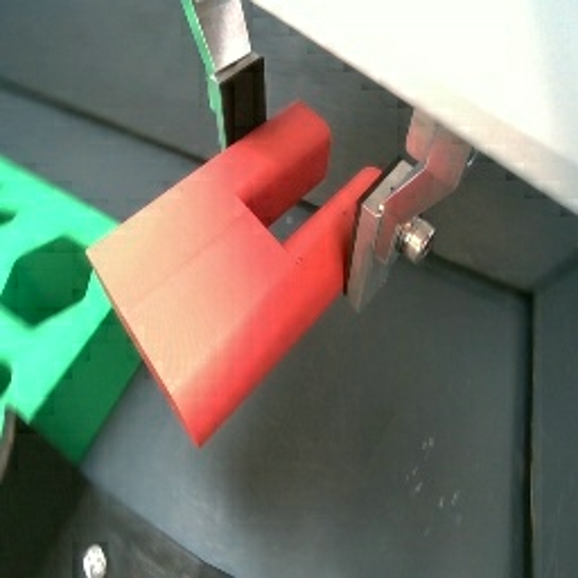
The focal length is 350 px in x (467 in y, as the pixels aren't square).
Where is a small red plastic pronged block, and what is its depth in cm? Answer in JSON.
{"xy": [208, 296], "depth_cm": 11.5}
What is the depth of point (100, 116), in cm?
35.7
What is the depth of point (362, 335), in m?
0.243
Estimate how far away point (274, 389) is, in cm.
22.3
